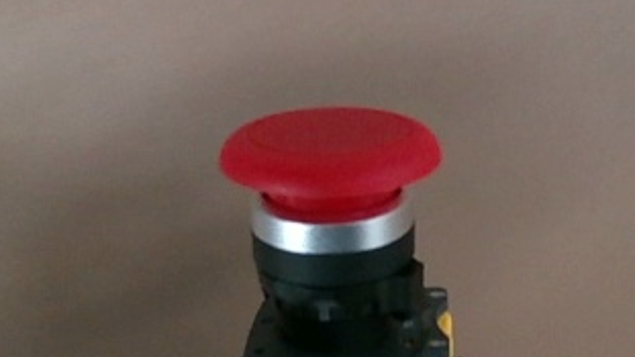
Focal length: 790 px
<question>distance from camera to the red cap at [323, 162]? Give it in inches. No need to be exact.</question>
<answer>Along the camera's viewing axis, the red cap at [323, 162] is 5 in out.</answer>
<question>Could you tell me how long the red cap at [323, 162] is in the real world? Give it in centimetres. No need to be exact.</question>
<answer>The longest measurement of the red cap at [323, 162] is around 4 cm.</answer>
